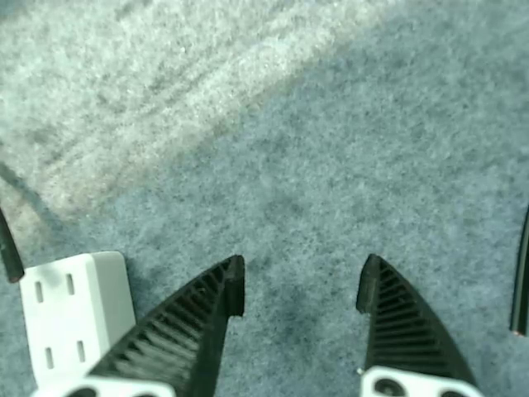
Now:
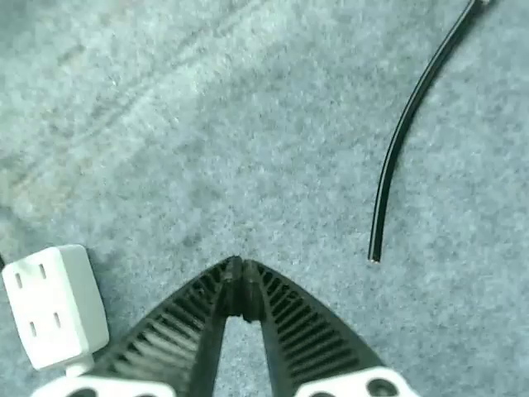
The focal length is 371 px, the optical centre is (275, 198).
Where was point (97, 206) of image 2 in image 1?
[144, 205]
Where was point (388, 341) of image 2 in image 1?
out of view
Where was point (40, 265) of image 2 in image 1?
[69, 275]
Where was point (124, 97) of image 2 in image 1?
[193, 69]
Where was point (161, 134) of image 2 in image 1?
[235, 122]
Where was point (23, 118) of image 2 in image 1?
[65, 82]
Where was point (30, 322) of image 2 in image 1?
[47, 349]
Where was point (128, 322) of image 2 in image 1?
hidden
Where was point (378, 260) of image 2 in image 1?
[523, 333]
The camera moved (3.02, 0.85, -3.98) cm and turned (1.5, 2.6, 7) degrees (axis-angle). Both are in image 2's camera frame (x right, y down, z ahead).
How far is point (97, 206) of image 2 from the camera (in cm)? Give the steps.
Match in image 1: (144, 205)
Lens distortion: small
With the camera's turn undone = (144, 205) rotated by (-1.5, -2.6, -7) degrees = (127, 232)
Shift in x = 127 - 97 = 30 px
Pixels from centre = 127 - 275 = -148 px
Depth = (focal length × move right - pixels from centre × move ahead) / shift = (371 × 3.02 - (-148) × (-3.98)) / 30 = (1120.42 - 589.04) / 30 = 531.38 / 30 = 17.7 cm
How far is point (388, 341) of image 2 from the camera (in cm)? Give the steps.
Match in image 1: out of view, so can't triangulate
Estimated depth ≈ 16.4 cm
